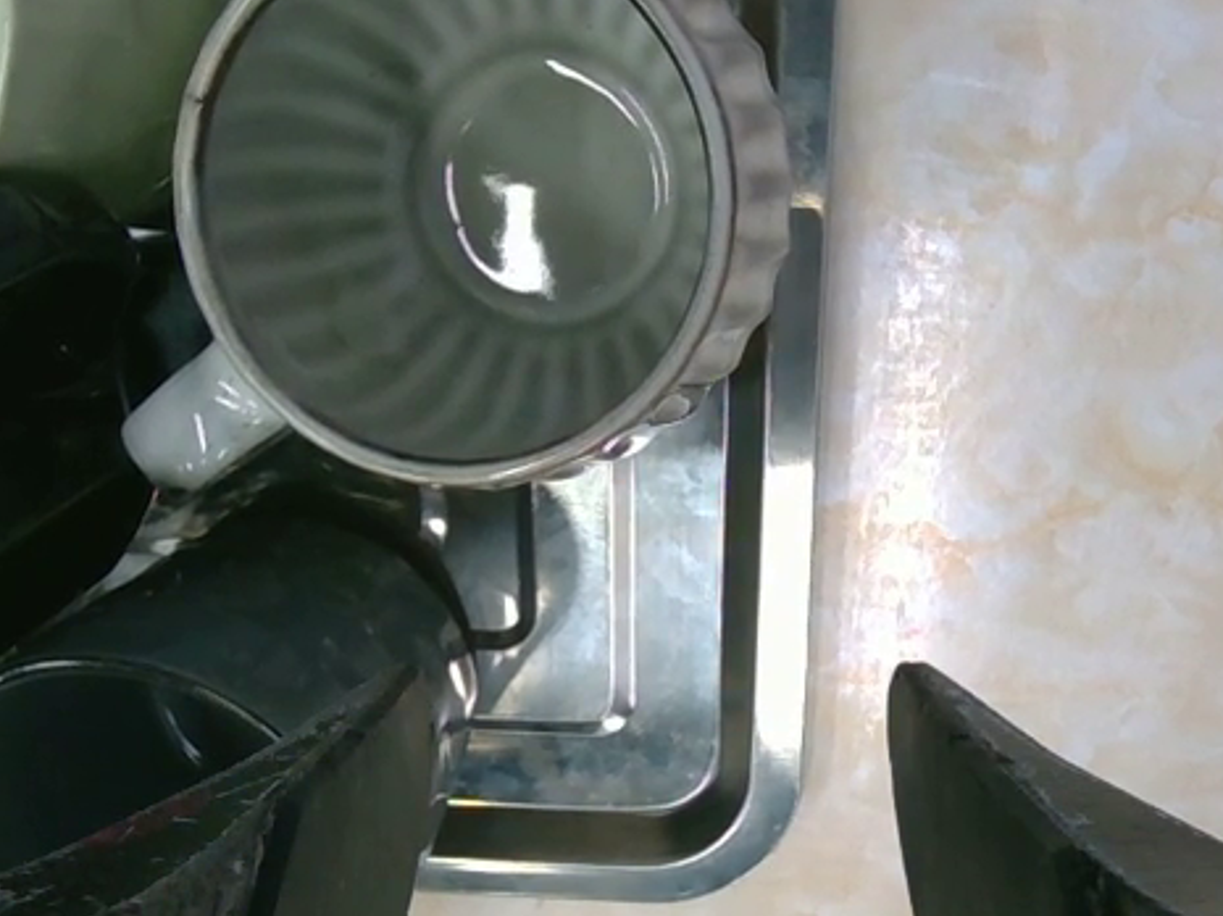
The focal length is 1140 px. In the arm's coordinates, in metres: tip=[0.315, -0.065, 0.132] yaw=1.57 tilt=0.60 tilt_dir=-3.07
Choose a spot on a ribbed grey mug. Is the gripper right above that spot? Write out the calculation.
Ribbed grey mug: pixel (482, 151)
Where the gripper would land: (694, 480)
Gap right in the image ≈ -0.044 m
Gap up in the image ≈ 0.072 m
Image right, in the arm's axes = (cos(yaw), sin(yaw)) = (cos(1.57), sin(1.57)) = (0.001, 1.000)
Image up, in the arm's axes = (-sin(yaw), cos(yaw)) = (-1.000, 0.001)
Move = gap right × image right + gap up × image up = -0.044 × (0.001, 1.000) + 0.072 × (-1.000, 0.001) = (-0.072, -0.044) m
Target = tip + move = (0.315, -0.065) + (-0.072, -0.044) = (0.243, -0.109) m
Length of the move = √((-0.072)² + (-0.044)²) = 0.084 m
Lined up (within 0.02 m)? 0.084 ≥ 0.02, so no
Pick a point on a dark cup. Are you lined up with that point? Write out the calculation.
Dark cup: pixel (198, 667)
Where the gripper would land: (694, 480)
Gap right in the image ≈ -0.080 m
Gap up in the image ≈ -0.015 m
Image right, in the arm's axes = (cos(yaw), sin(yaw)) = (cos(1.57), sin(1.57)) = (0.001, 1.000)
Image up, in the arm's axes = (-sin(yaw), cos(yaw)) = (-1.000, 0.001)
Move = gap right × image right + gap up × image up = -0.080 × (0.001, 1.000) + (-0.015) × (-1.000, 0.001) = (0.015, -0.080) m
Target = tip + move = (0.315, -0.065) + (0.015, -0.080) = (0.330, -0.145) m
Length of the move = √(0.015² + (-0.080)²) = 0.081 m
Lined up (within 0.02 m)? 0.081 ≥ 0.02, so no
